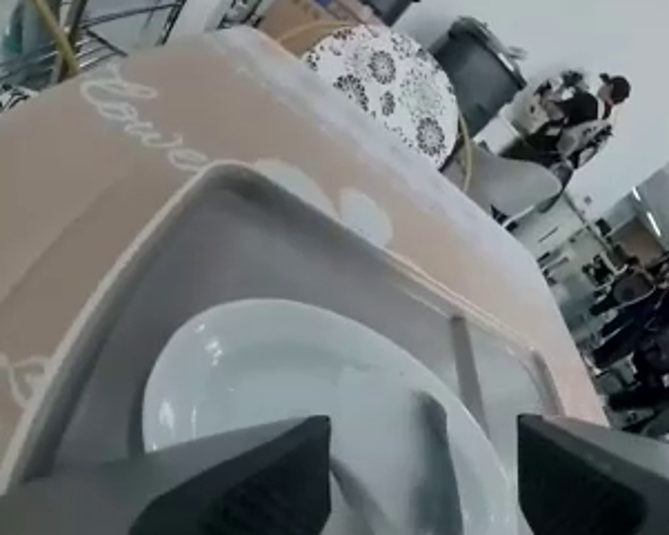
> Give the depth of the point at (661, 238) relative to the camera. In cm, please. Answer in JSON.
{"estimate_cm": 420.2}
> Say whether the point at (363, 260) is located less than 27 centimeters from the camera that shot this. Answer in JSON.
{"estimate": true}
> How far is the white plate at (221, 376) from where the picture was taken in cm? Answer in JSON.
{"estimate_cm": 11.5}
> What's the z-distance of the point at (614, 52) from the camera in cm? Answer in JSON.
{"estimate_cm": 180.5}
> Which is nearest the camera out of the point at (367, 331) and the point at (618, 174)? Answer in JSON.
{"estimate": "point at (367, 331)"}
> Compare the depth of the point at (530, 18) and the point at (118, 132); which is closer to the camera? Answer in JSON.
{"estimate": "point at (118, 132)"}
